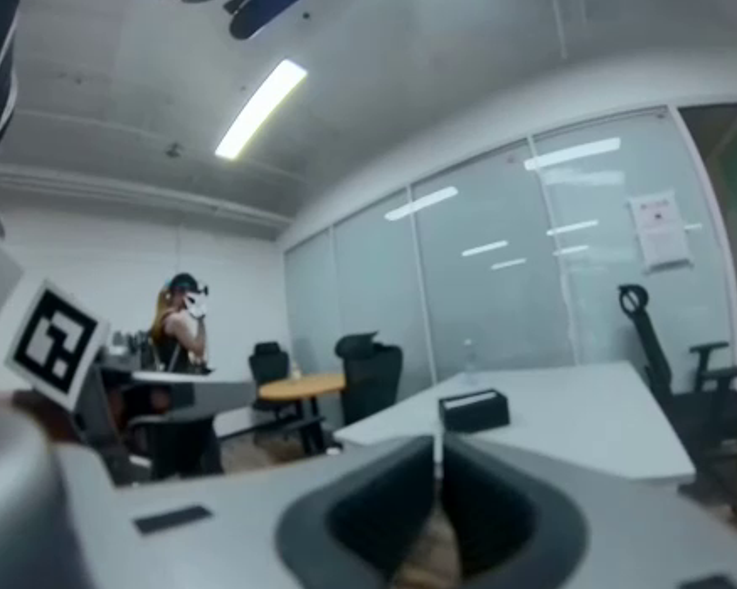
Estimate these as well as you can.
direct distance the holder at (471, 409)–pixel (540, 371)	0.77 m
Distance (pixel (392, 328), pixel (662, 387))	1.98 m
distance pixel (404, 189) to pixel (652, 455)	2.44 m
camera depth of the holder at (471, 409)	0.64 m
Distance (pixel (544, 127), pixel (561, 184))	0.49 m
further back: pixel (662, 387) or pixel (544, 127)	pixel (544, 127)
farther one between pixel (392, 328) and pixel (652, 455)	pixel (392, 328)
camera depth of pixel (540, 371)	1.09 m
